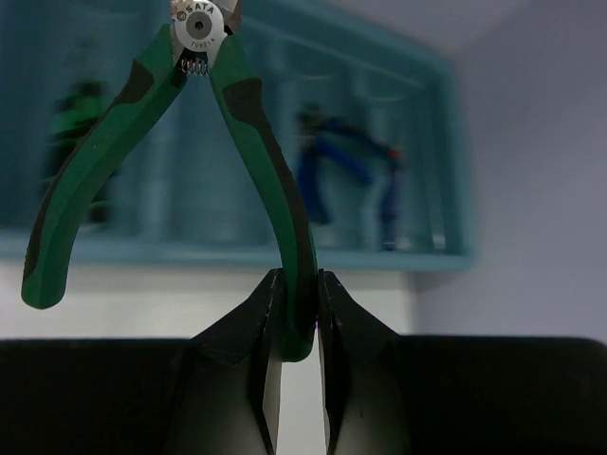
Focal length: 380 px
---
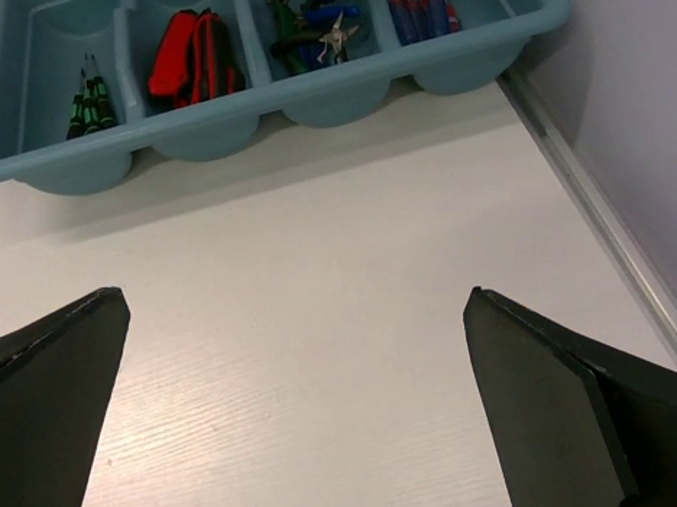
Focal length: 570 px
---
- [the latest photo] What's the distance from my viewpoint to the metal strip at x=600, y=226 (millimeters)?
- About 467 mm.
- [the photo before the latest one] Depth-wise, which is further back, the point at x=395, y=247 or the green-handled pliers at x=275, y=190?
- My answer is the point at x=395, y=247.
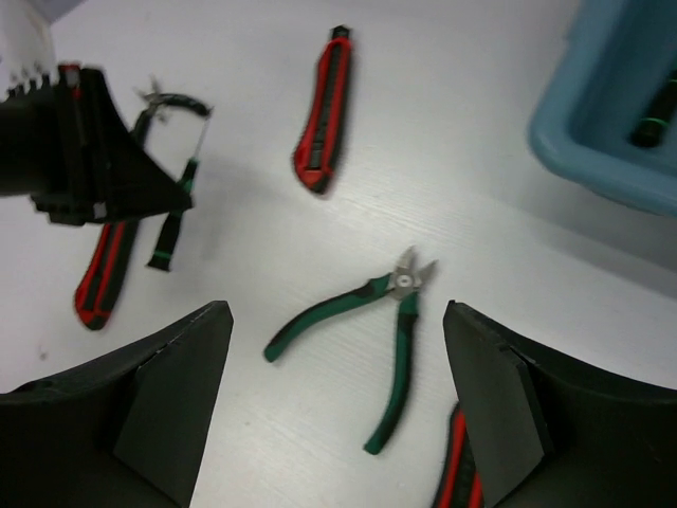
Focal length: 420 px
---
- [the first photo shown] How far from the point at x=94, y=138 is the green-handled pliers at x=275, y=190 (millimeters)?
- About 65 mm.
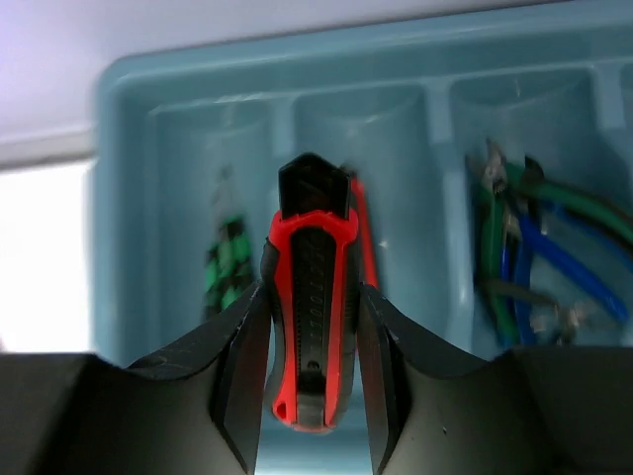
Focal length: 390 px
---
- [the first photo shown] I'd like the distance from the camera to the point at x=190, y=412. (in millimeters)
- Somewhere near 41 mm.
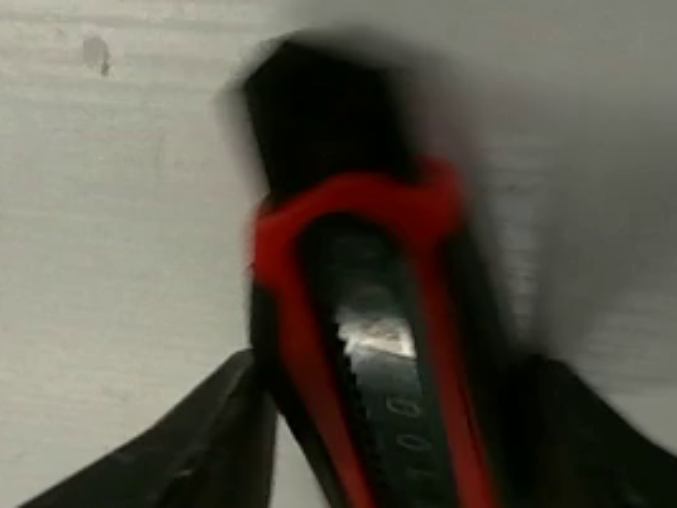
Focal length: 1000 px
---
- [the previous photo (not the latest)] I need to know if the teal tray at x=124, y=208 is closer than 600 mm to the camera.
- yes
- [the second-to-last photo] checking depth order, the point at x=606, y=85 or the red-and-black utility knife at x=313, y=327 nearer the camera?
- The red-and-black utility knife at x=313, y=327 is in front.
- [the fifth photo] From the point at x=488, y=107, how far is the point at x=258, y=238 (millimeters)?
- Around 31 mm.
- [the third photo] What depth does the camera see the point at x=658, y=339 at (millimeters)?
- 277 mm from the camera.
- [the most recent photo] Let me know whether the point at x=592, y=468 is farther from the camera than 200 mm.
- no
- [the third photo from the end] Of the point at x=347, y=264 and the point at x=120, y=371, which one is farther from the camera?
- The farther one is the point at x=347, y=264.
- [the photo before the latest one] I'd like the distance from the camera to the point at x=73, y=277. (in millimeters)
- That's 373 mm.
